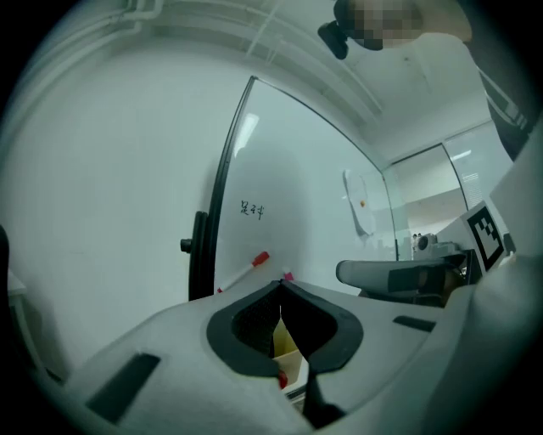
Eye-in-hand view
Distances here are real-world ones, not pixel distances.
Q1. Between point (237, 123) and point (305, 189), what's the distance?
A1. About 24.2 cm apart.

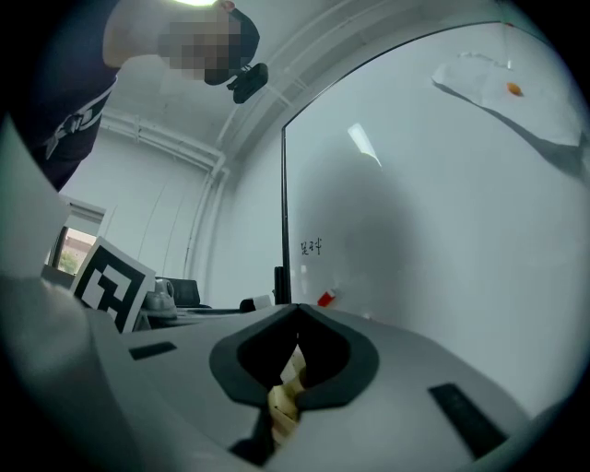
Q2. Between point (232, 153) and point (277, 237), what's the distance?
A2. About 216.7 cm apart.

